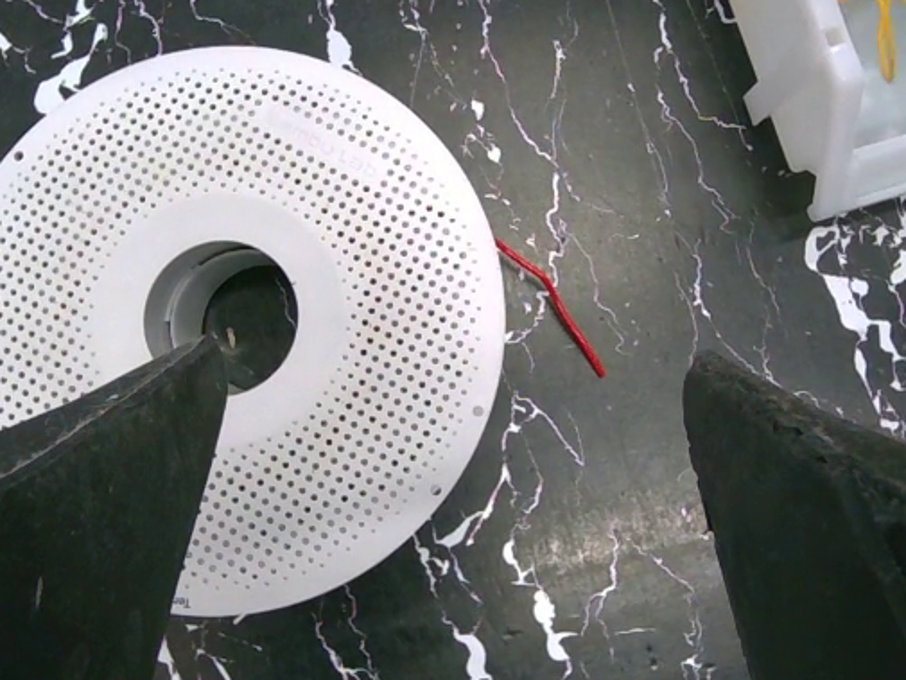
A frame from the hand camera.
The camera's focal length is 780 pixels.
### Does the white perforated spool at (235, 144) fall inside the right half of the frame?
no

### If this photo were printed on thin paper, held up to a light and viewed from the back, on which side would the white perforated spool at (235, 144) be: right or left?
right

